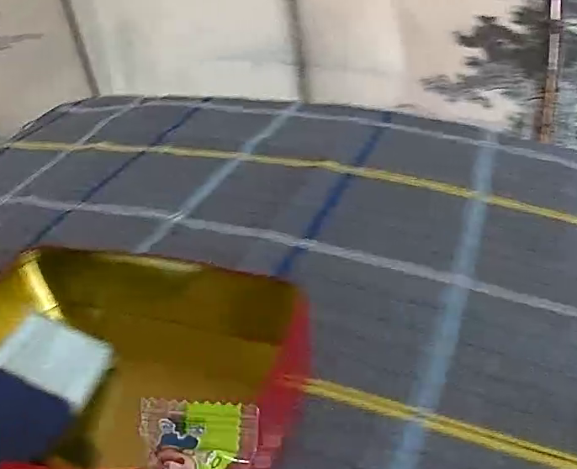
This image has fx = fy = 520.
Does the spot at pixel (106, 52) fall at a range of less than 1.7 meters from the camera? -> Yep
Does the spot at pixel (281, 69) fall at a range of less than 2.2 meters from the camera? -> Yep
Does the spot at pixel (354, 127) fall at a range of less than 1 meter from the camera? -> Yep
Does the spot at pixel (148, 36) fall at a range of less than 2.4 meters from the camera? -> Yep
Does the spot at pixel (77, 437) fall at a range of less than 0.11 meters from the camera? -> Nope
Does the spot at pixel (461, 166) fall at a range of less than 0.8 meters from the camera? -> Yep
